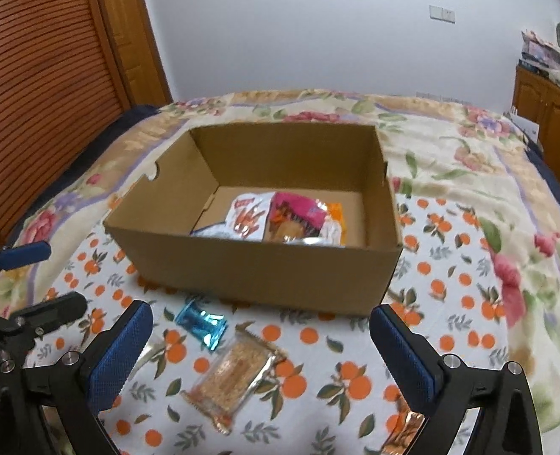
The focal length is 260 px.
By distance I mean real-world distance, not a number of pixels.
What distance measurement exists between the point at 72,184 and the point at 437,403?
0.773 metres

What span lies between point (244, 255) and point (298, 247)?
51 millimetres

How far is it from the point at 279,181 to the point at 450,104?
30.96 inches

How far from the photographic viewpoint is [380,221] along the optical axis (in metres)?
0.272

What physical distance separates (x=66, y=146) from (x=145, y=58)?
50.26 inches

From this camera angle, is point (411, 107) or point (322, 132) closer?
point (322, 132)

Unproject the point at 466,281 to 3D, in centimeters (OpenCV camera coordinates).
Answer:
(25.8, 7.2, 28.6)

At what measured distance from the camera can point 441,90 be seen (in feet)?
4.283

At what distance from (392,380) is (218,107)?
3.154 ft

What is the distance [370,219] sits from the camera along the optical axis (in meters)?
0.345

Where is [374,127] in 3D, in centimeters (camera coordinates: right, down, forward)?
(14.1, -14.7, 34.8)

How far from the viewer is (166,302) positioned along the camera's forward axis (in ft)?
1.030

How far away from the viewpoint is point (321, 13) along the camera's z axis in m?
1.186

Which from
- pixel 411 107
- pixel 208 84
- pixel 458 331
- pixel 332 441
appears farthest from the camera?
pixel 208 84

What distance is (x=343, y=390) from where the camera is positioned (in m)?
0.221

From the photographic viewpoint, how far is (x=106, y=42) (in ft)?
2.044

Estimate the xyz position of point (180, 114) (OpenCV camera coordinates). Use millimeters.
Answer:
(-370, -433, 874)

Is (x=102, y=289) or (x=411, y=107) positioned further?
(x=411, y=107)

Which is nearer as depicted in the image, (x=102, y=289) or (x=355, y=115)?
(x=102, y=289)

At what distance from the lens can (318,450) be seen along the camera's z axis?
178 millimetres

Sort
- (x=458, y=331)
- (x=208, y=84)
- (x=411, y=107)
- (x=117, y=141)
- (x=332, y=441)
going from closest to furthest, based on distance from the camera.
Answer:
1. (x=332, y=441)
2. (x=458, y=331)
3. (x=117, y=141)
4. (x=411, y=107)
5. (x=208, y=84)

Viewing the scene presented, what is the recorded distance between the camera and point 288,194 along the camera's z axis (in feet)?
1.208

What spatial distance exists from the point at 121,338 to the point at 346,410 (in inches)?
8.97
